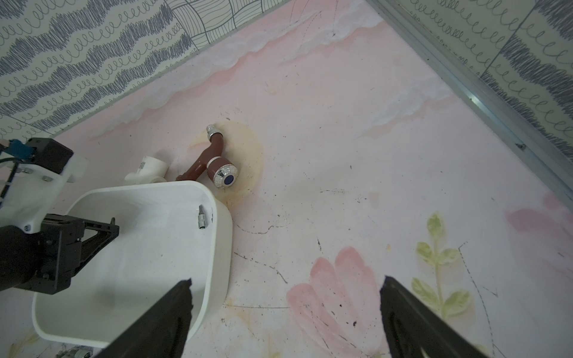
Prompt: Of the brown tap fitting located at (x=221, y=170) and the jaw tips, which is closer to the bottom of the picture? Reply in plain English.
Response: The jaw tips are closer to the bottom edge than the brown tap fitting located at (x=221, y=170).

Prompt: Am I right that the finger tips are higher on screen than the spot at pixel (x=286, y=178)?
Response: No.

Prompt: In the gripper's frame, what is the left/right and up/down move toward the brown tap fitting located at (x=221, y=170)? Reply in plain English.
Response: Move the gripper 0.088 metres to the left and 0.031 metres down.

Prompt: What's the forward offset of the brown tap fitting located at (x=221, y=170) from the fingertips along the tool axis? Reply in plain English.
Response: 0.186 metres forward.

